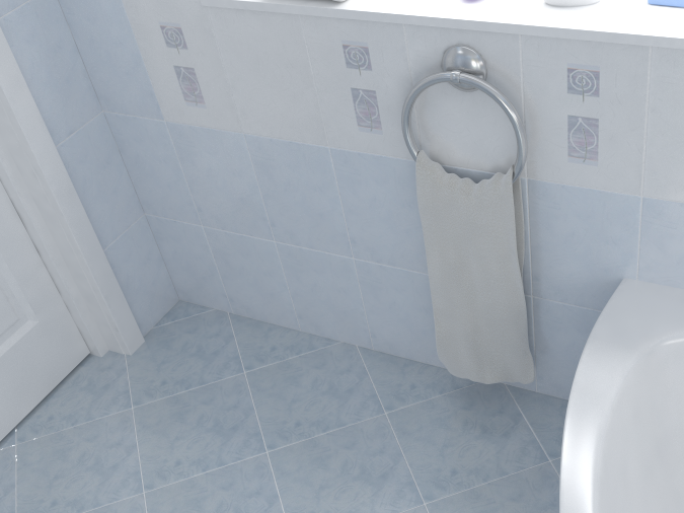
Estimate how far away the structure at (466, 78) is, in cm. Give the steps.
Edges: (449, 47), (514, 182)
Actual size ≈ 31.6 cm
Size in pixels = √((514 − 449)² + (182 − 47)²) = 150 px
Focal length ≈ 900 px
Distance = focal length × actual size ÷ size in pixels = 900 × 31.6 ÷ 150 = 189.6 cm
